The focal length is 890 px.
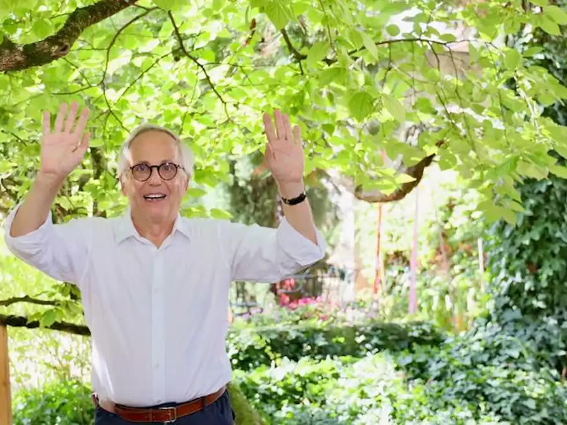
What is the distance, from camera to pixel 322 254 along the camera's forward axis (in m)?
1.77

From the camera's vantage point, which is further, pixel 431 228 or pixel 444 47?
pixel 431 228

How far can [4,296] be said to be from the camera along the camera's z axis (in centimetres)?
399

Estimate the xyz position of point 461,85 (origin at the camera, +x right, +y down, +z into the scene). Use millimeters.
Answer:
(492, -352, 2439)

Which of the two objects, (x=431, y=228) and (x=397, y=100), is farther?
(x=431, y=228)

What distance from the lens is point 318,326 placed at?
6328 mm

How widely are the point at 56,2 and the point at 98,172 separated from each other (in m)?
0.99

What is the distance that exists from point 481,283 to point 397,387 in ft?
7.52

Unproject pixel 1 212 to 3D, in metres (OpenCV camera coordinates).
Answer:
(-1.17, 0.00, 3.77)

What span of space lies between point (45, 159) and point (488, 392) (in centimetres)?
368

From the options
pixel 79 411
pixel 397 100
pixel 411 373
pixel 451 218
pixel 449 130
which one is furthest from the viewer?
pixel 451 218

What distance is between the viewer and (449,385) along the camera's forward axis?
4998mm

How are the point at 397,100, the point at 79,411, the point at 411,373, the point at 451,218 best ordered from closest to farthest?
the point at 397,100
the point at 79,411
the point at 411,373
the point at 451,218

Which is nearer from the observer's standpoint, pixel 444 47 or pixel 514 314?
pixel 444 47

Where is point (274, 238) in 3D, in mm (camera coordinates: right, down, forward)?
(-17, 51, 1758)

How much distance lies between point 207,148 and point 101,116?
42cm

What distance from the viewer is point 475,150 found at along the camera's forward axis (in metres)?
2.37

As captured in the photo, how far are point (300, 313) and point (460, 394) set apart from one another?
93.9 inches

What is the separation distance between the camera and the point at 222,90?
3000mm

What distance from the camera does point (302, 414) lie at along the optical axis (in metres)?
4.43

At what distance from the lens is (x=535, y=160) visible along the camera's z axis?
2306mm

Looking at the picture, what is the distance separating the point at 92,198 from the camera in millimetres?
3010

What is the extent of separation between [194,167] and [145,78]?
36cm
